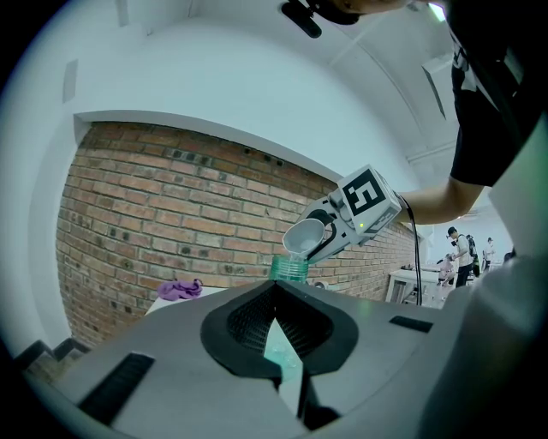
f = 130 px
Find the depth of point 237,135. 500 millimetres
How far into the scene is point 314,211, counting from the camera? 256 millimetres
How much distance separates the camera from point 297,185? 731 millimetres
Which sits further from the lens, point 325,183 or point 175,180? point 325,183
Say the depth of point 252,204. 614 millimetres
